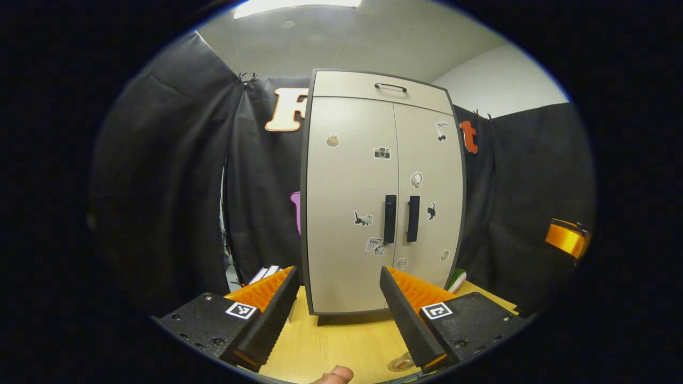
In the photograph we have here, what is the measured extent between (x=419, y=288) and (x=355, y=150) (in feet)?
1.31

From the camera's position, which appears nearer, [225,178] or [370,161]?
[370,161]

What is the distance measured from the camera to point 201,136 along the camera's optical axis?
1.584ft

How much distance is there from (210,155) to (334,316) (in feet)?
3.10

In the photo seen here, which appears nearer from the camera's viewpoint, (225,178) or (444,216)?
(444,216)

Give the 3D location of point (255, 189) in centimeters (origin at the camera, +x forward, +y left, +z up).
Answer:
(73.2, 39.7, 2.8)

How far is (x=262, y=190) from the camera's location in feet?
2.42

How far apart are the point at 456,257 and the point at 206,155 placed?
1.06 m

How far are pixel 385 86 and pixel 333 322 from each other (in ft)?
3.29

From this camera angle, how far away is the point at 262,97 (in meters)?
0.70

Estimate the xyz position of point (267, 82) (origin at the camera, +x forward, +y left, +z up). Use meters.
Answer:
(0.696, 0.409, 0.715)

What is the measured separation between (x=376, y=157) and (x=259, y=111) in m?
0.69

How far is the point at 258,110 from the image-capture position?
70.8cm

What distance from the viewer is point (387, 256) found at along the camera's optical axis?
17.55 inches

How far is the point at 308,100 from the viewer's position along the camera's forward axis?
1.404 feet

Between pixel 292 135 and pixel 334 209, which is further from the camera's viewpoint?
pixel 292 135

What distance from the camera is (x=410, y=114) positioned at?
0.44 m

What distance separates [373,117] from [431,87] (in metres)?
0.32

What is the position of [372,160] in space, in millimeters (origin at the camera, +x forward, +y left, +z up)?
(439, -85, 103)

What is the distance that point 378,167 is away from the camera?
0.44 m

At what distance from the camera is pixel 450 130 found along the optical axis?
1.485 ft
